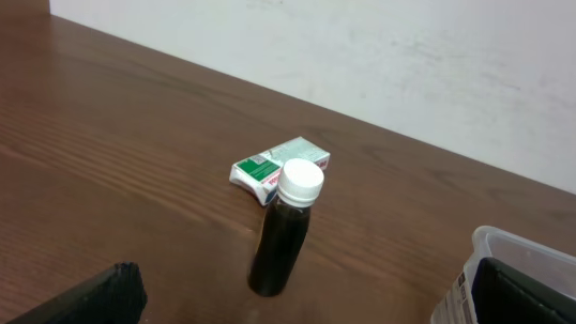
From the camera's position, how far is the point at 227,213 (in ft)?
1.132

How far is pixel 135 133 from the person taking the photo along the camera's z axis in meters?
0.415

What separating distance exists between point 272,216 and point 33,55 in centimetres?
48.0

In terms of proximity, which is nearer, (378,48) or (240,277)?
(240,277)

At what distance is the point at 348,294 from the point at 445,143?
0.402 meters

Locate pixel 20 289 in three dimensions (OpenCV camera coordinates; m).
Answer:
(-0.178, 0.085, 0.237)

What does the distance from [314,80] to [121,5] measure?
362mm

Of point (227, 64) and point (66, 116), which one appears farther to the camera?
point (227, 64)

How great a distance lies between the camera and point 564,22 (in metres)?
0.472

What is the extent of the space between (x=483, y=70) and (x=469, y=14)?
0.293 ft

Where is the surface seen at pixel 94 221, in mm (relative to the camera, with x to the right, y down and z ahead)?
(-162, 50, 297)

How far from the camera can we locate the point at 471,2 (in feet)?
1.591

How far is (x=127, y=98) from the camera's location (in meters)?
0.474

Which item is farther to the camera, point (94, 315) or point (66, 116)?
point (66, 116)

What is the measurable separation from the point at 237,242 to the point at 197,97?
28.4cm

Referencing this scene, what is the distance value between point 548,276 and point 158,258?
307 mm

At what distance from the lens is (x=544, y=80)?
515 millimetres

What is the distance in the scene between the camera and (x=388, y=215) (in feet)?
1.345

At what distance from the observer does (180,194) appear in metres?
0.351

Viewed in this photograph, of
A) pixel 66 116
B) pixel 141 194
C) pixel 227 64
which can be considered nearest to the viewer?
pixel 141 194

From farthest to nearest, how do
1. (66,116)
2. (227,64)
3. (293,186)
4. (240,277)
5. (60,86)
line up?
(227,64), (60,86), (66,116), (240,277), (293,186)

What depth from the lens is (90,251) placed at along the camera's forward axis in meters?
0.273

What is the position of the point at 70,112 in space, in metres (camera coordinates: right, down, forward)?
(-0.257, -0.058, 0.415)
